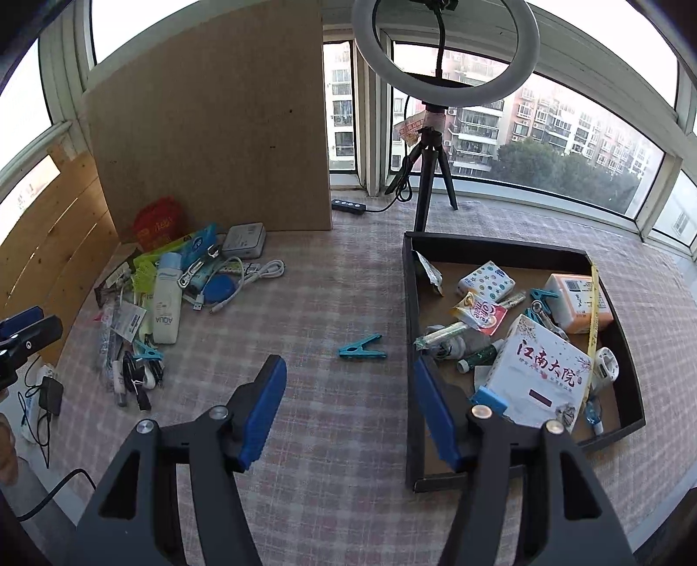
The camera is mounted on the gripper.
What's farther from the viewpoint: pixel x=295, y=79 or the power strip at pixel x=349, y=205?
the power strip at pixel x=349, y=205
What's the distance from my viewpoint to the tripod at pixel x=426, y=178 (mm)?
361 millimeters
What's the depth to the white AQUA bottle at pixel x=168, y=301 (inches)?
12.9 inches
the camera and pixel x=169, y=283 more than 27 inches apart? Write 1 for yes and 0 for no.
0
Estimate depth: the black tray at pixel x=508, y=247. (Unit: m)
0.356 meters
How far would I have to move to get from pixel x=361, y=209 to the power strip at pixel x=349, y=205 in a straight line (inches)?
1.0 inches
